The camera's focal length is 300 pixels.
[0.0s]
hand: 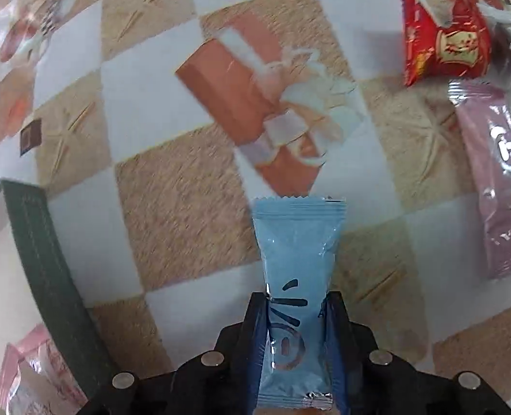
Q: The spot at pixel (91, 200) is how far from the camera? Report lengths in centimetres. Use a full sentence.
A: From where the picture was taken, the spot at pixel (91, 200) is about 13.7 cm away.
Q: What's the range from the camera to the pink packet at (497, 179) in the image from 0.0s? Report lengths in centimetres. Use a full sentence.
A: The distance between the lens and the pink packet at (497, 179) in the image from 0.0s is 10.5 cm.
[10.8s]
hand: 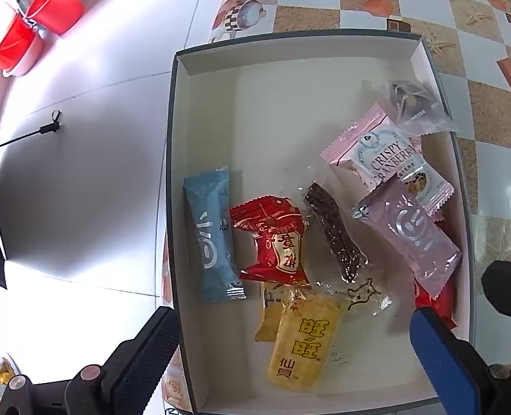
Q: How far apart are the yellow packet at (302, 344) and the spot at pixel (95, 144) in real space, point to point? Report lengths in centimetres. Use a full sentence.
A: The spot at pixel (95, 144) lies at a distance from the yellow packet at (302, 344) of about 104.4 cm.
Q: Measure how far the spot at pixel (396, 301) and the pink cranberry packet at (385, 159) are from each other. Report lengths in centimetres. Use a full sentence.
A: distance from the spot at pixel (396, 301) to the pink cranberry packet at (385, 159) is roughly 10.4 cm
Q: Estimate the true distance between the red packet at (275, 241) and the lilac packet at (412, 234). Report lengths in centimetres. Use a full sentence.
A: The segment joining the red packet at (275, 241) and the lilac packet at (412, 234) has a length of 8.3 cm.
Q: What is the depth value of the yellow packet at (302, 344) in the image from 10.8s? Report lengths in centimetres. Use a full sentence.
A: The photo places the yellow packet at (302, 344) in the image from 10.8s at a depth of 17.7 cm.
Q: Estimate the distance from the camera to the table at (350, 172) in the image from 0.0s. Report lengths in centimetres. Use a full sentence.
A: The distance between the lens and the table at (350, 172) in the image from 0.0s is 11.8 cm.
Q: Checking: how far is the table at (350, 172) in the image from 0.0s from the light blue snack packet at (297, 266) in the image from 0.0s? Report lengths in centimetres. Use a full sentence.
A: As the crow flies, the table at (350, 172) in the image from 0.0s to the light blue snack packet at (297, 266) in the image from 0.0s is 4.5 cm.
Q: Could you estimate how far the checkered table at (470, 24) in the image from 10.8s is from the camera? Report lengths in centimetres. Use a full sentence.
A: The checkered table at (470, 24) in the image from 10.8s is at a depth of 20.9 cm.
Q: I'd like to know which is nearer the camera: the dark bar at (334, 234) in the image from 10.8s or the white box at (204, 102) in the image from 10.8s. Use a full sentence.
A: Of the dark bar at (334, 234) in the image from 10.8s and the white box at (204, 102) in the image from 10.8s, the shallower in depth is the dark bar.
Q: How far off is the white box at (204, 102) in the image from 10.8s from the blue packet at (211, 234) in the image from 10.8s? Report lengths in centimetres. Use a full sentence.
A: A straight line from the blue packet at (211, 234) in the image from 10.8s to the white box at (204, 102) in the image from 10.8s would be 11.4 cm long.
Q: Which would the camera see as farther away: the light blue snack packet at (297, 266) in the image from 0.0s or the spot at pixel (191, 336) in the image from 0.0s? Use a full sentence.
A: Between the light blue snack packet at (297, 266) in the image from 0.0s and the spot at pixel (191, 336) in the image from 0.0s, the more distant from the lens is the spot at pixel (191, 336) in the image from 0.0s.
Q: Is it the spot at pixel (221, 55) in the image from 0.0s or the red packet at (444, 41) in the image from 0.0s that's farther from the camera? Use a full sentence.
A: Between the spot at pixel (221, 55) in the image from 0.0s and the red packet at (444, 41) in the image from 0.0s, the greater distance from the camera belongs to the spot at pixel (221, 55) in the image from 0.0s.
